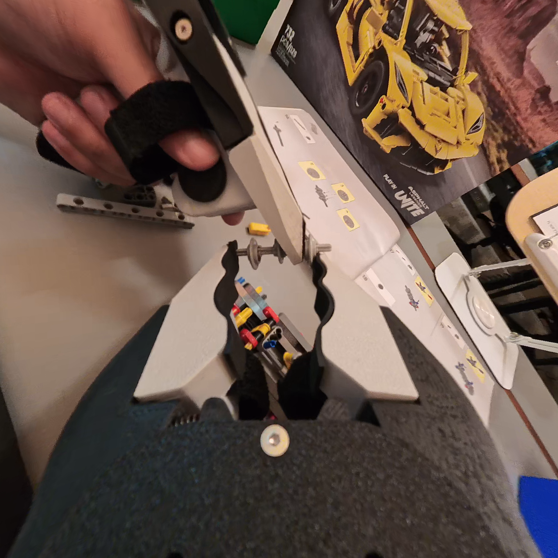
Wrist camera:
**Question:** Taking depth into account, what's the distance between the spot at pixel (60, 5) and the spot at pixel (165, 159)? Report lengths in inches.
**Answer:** 2.3 in.

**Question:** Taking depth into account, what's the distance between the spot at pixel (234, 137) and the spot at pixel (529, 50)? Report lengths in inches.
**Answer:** 15.3 in.

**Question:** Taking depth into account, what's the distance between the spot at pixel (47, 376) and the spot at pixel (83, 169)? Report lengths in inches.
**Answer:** 4.6 in.

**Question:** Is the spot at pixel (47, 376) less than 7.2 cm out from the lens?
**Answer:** No.

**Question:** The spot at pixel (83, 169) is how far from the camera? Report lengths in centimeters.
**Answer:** 13.5 cm.

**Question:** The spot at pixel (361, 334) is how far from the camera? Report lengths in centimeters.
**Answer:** 7.9 cm.

